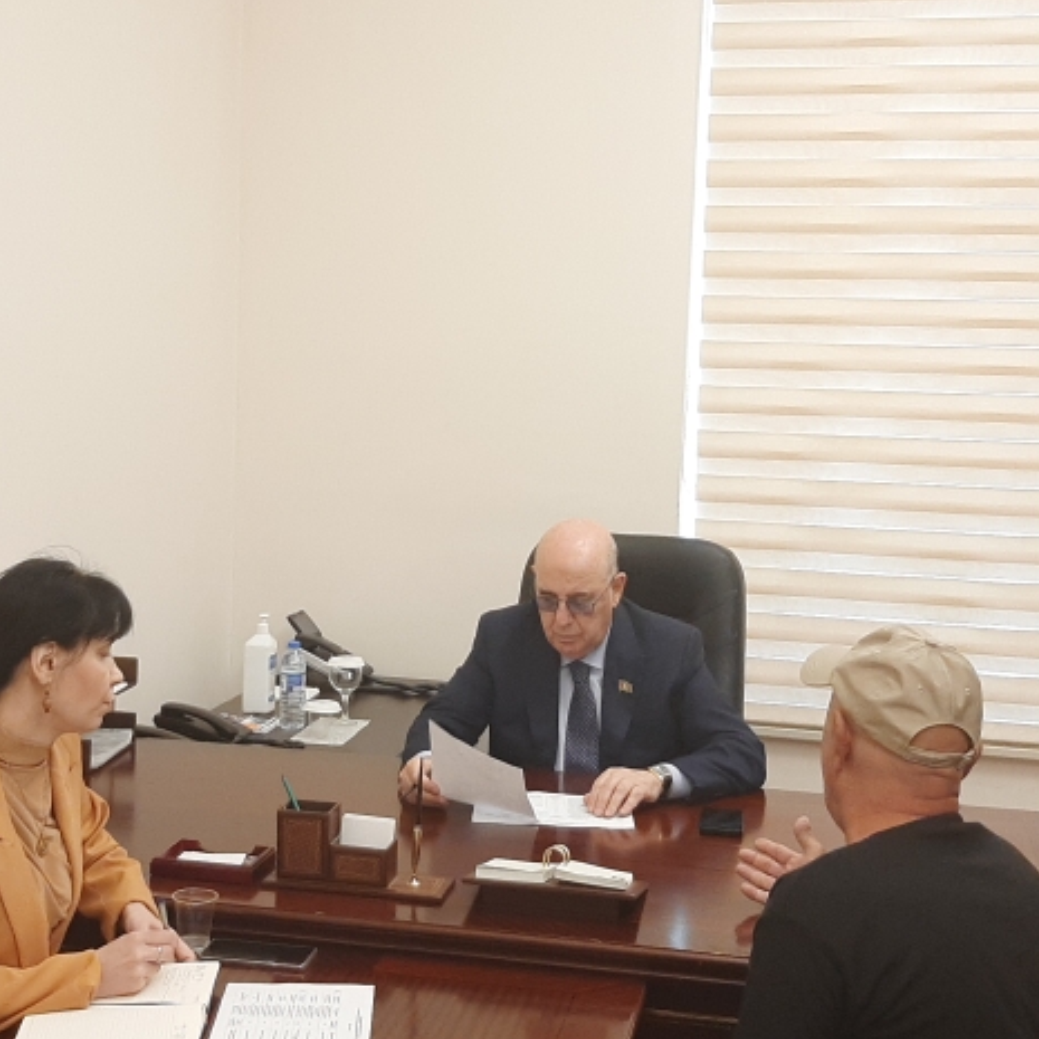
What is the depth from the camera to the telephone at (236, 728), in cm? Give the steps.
Edges: (156, 715), (303, 745)
True size across the view ≈ 34.1 cm
Apparent size = √((303 − 156)² + (745 − 715)²) = 150 px
Focal length ≈ 1690 px
Distance = focal length × true size / apparent size = 1690 × 34.1 / 150 = 384.2 cm
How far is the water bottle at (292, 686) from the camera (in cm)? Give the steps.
Edges: (291, 639), (292, 732)
True size across the view ≈ 21.7 cm
Apparent size = √((292 − 291)² + (732 − 639)²) = 93 px
Distance = focal length × true size / apparent size = 1690 × 21.7 / 93 = 394.3 cm
